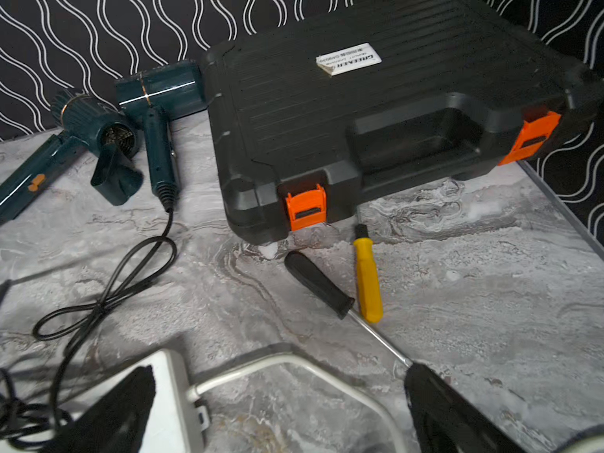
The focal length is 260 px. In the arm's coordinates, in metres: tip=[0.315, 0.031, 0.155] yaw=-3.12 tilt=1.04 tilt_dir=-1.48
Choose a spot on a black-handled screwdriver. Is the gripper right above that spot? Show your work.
Black-handled screwdriver: at (319, 283)
Spot straight below the gripper: (304, 398)
Gap right in the picture ~ 0.018 m
Gap up in the picture ~ 0.084 m
Picture right, in the arm's axes = (cos(yaw), sin(yaw)) = (cos(-3.12), sin(-3.12)) = (-1.000, -0.022)
Picture up, in the arm's axes = (-sin(yaw), cos(yaw)) = (0.022, -1.000)
Move = gap right * picture right + gap up * picture up = 0.018 * (-1.000, -0.022) + 0.084 * (0.022, -1.000) = (-0.016, -0.084) m
Goal = tip + move = (0.315, 0.031) + (-0.016, -0.084) = (0.299, -0.053) m
Length of the move = sqrt((-0.016)**2 + (-0.084)**2) = 0.086 m
Lined up (within 0.02 m)? 0.086 >= 0.02, so no
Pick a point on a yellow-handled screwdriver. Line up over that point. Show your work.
Yellow-handled screwdriver: at (366, 281)
Spot straight below the gripper: (304, 398)
Gap right in the picture ~ 0.060 m
Gap up in the picture ~ 0.085 m
Picture right, in the arm's axes = (cos(yaw), sin(yaw)) = (cos(-3.12), sin(-3.12)) = (-1.000, -0.022)
Picture up, in the arm's axes = (-sin(yaw), cos(yaw)) = (0.022, -1.000)
Move = gap right * picture right + gap up * picture up = 0.060 * (-1.000, -0.022) + 0.085 * (0.022, -1.000) = (-0.058, -0.086) m
Goal = tip + move = (0.315, 0.031) + (-0.058, -0.086) = (0.257, -0.055) m
Length of the move = sqrt((-0.058)**2 + (-0.086)**2) = 0.104 m
Lined up already (within 0.02 m)? 0.104 >= 0.02, so no
